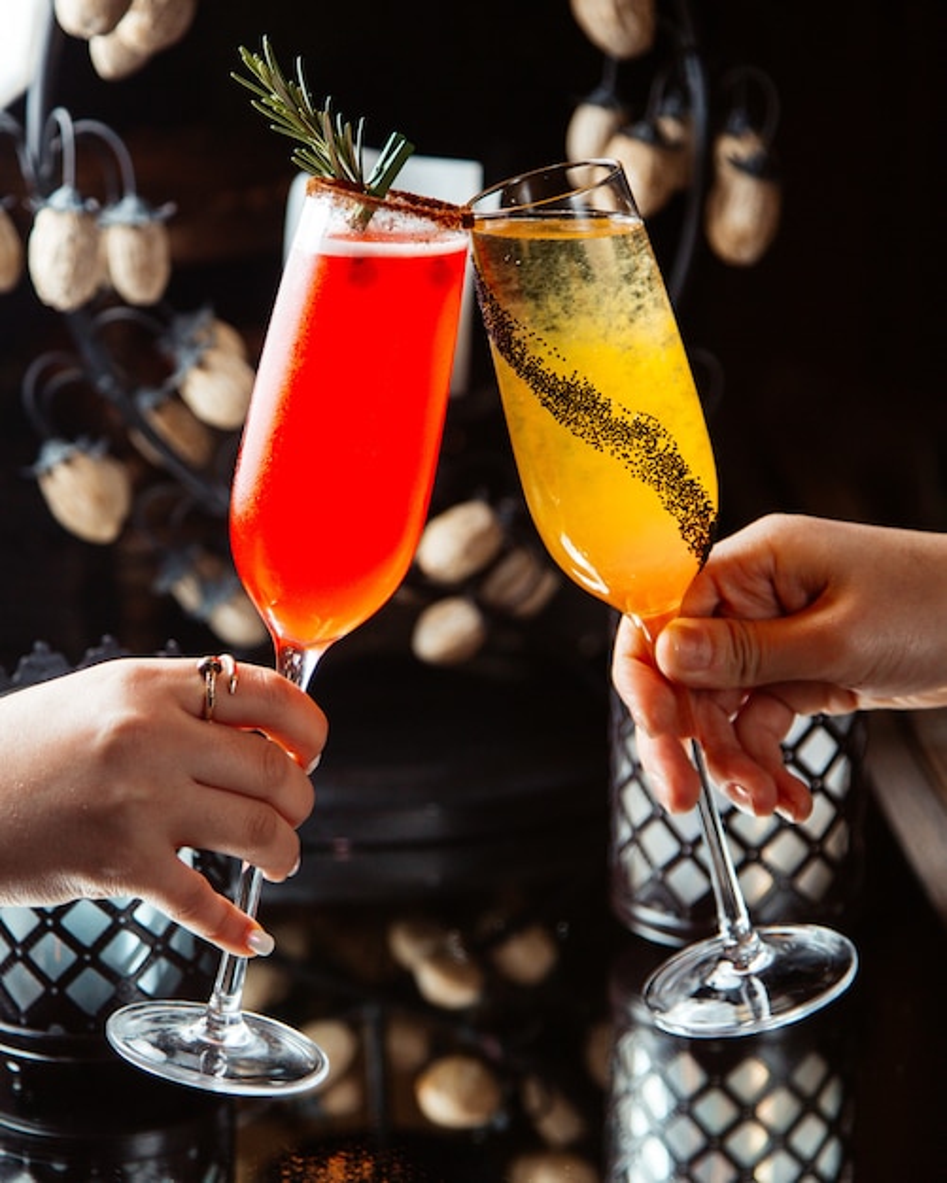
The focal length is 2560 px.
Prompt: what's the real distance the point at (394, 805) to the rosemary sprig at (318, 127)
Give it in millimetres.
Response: The actual distance between the point at (394, 805) and the rosemary sprig at (318, 127) is close to 251 millimetres.

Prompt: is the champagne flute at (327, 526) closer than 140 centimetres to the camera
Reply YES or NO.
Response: YES

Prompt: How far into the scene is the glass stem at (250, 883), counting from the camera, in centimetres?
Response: The glass stem at (250, 883) is at a depth of 64.8 centimetres.

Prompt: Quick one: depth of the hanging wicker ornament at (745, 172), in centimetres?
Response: Seen from the camera, the hanging wicker ornament at (745, 172) lies at a depth of 84.6 centimetres.

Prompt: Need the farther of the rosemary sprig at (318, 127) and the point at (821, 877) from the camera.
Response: Ranking the rosemary sprig at (318, 127) and the point at (821, 877) by depth, the farther comes out as the point at (821, 877).

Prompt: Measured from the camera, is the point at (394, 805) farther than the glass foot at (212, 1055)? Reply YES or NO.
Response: YES

